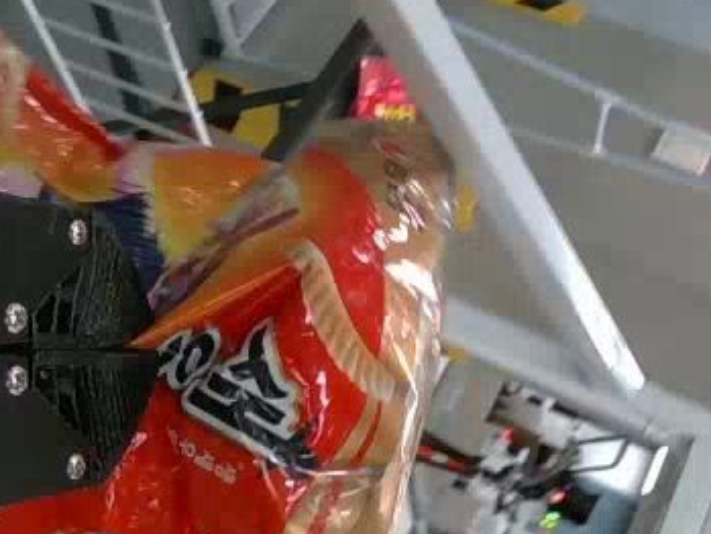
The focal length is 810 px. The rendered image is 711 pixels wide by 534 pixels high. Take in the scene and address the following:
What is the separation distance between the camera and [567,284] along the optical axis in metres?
0.296

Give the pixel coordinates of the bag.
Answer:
[345,298]

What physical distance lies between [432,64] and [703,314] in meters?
1.543

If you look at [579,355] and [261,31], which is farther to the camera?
[261,31]

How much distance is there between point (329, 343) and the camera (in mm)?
149

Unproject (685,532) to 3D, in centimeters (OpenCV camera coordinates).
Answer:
(12.9, 10.4, 29.6)

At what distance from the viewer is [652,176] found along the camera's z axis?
1710 millimetres

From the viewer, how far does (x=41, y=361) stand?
0.135 m

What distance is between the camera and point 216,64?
2.081 m

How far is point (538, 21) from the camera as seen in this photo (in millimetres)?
2023

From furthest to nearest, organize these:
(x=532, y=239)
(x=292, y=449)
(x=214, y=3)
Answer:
1. (x=214, y=3)
2. (x=532, y=239)
3. (x=292, y=449)

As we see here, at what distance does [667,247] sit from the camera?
1.638m

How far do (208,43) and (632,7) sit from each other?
1037mm

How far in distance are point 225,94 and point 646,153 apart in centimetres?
100.8

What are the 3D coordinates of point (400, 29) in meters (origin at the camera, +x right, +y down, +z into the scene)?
(0.013, -0.068, 0.238)

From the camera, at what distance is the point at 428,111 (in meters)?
0.257

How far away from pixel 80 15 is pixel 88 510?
1.634 meters

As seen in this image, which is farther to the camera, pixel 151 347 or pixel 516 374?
pixel 516 374
